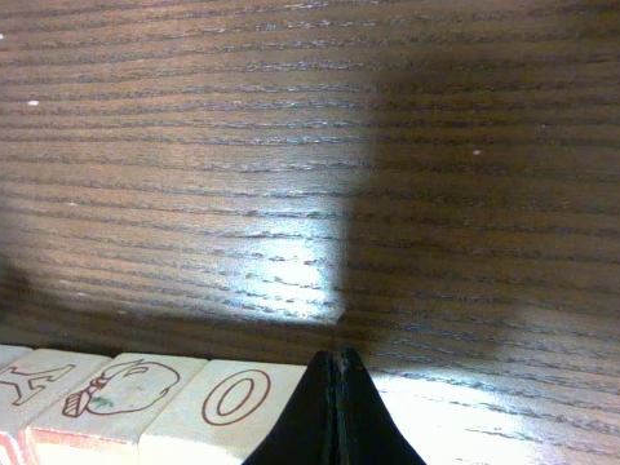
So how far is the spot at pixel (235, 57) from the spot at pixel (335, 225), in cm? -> around 4.1 cm
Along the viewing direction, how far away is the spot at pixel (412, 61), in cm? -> around 7.9 cm
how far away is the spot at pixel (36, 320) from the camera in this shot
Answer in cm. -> around 12.8 cm
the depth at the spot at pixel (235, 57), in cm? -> around 8.9 cm
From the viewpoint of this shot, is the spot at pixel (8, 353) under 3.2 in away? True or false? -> false
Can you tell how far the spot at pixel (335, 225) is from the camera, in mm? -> around 92 mm
